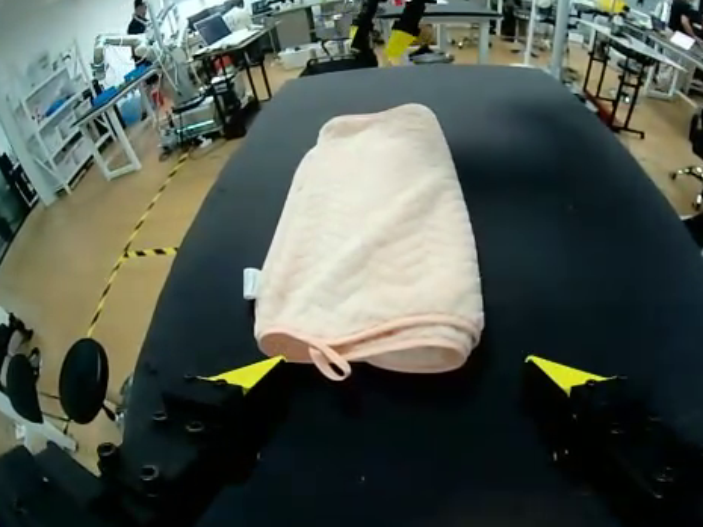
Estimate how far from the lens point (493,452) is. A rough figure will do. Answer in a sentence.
The camera is separated from point (493,452) by 184 mm.

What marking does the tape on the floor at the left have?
The floor tape has black and yellow stripes.

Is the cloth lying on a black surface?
Yes, the cloth is lying on a black surface.

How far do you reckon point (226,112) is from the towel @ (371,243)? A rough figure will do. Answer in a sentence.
The 3D distance between point (226,112) and the towel @ (371,243) comes to 2217 mm.

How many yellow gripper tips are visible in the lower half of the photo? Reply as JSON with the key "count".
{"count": 2}

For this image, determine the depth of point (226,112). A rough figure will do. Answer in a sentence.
The camera is separated from point (226,112) by 1990 mm.

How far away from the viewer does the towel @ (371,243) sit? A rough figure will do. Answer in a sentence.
From where the picture was taken, the towel @ (371,243) is about 272 mm away.

